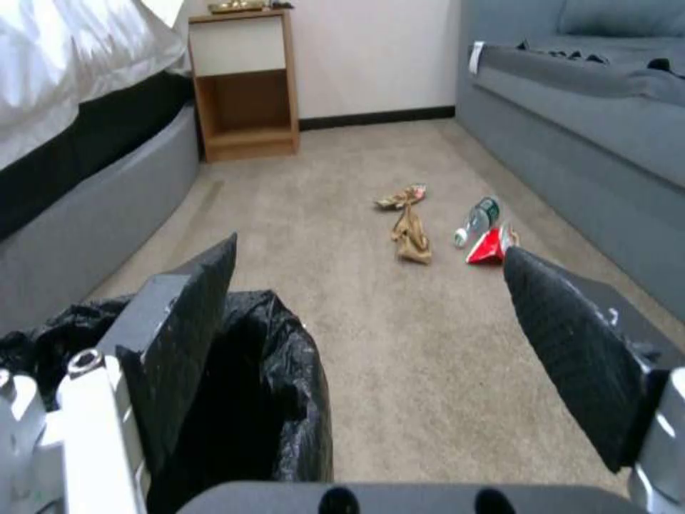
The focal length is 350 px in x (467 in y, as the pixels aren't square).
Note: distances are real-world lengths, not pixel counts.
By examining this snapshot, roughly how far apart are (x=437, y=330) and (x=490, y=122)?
3.105ft

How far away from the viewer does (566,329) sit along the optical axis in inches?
3.86

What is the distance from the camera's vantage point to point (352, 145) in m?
1.599

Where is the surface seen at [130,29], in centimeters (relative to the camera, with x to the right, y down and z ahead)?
(-60.5, -48.5, 98.0)

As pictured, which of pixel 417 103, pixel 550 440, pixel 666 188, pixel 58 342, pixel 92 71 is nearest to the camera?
pixel 58 342

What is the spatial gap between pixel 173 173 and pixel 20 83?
0.567 meters

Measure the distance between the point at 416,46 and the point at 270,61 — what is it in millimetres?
756

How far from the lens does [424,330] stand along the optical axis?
2.293 feet

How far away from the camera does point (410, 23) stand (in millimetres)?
1694

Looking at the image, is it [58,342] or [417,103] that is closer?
[58,342]

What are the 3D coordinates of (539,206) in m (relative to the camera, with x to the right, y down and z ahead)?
(0.596, -0.115, 1.058)

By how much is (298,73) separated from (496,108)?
94.5cm

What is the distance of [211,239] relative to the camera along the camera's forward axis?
3.335ft

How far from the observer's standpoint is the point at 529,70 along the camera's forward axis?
1078 mm

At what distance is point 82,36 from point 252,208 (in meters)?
0.542

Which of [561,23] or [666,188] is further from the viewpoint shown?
[561,23]

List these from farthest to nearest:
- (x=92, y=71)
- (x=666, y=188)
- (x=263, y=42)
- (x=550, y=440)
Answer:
1. (x=263, y=42)
2. (x=92, y=71)
3. (x=666, y=188)
4. (x=550, y=440)

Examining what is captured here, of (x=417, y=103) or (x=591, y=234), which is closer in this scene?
(x=591, y=234)

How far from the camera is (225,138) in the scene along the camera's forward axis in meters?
1.560

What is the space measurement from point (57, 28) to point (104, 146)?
25.0 centimetres

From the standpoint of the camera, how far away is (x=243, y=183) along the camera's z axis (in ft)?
4.362

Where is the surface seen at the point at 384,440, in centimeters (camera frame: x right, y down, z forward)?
(6.2, 20.9, 52.9)

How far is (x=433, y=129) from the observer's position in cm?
171.9
